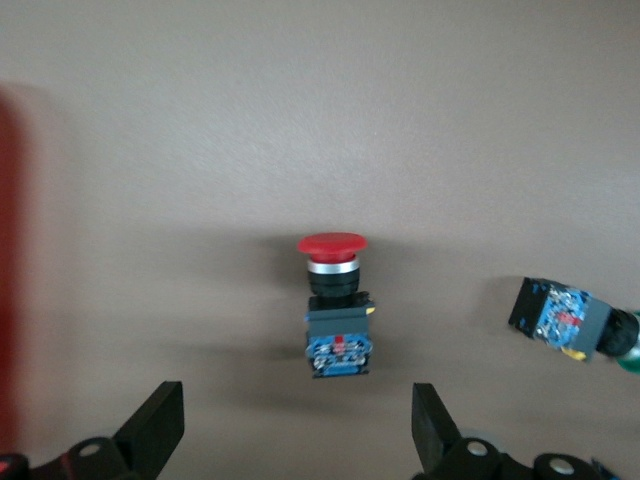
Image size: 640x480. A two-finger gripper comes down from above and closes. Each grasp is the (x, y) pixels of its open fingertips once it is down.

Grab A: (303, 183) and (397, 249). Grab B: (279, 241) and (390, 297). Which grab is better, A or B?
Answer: B

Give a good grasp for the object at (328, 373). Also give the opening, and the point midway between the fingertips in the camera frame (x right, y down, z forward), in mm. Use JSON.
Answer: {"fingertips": [[287, 303], [388, 296]], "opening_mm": 61, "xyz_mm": [9, 33, 233]}

